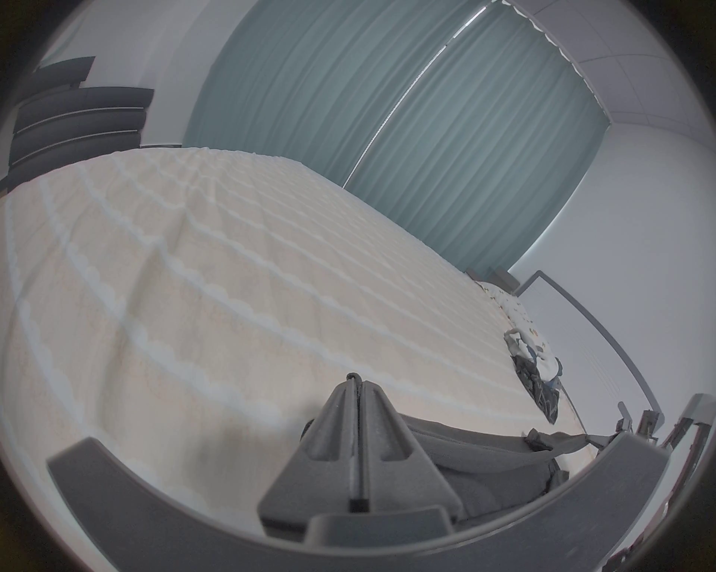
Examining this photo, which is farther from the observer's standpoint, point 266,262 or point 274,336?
point 266,262

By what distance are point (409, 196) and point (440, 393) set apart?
1478 mm

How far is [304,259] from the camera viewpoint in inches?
11.40

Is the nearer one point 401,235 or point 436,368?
point 436,368

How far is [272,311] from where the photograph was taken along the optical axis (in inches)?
7.36

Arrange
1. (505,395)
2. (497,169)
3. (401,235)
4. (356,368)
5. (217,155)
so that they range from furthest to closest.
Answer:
(497,169)
(401,235)
(217,155)
(505,395)
(356,368)

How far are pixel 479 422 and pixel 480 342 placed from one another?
0.978 ft

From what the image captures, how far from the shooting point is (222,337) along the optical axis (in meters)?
0.14

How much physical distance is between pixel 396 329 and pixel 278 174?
63.2cm

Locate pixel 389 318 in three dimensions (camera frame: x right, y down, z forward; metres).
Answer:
(0.050, 0.051, 0.300)

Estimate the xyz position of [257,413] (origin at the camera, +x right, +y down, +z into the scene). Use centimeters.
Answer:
(-7.1, 9.0, 11.3)

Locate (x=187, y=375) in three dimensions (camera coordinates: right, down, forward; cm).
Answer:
(-11.8, 6.2, 10.0)

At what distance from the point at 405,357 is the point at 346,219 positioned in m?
0.46

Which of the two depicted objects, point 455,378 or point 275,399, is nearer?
point 275,399

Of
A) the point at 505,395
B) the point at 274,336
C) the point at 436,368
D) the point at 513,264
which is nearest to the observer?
the point at 274,336

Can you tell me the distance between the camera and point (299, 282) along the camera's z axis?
0.801 ft

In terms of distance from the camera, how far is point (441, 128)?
3.628ft

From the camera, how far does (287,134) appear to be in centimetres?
121.3

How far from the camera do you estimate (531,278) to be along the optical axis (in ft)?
4.38

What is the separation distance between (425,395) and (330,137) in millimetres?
1626

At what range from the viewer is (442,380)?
0.26 m

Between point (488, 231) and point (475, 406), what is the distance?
1.69 metres

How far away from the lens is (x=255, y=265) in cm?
21.9
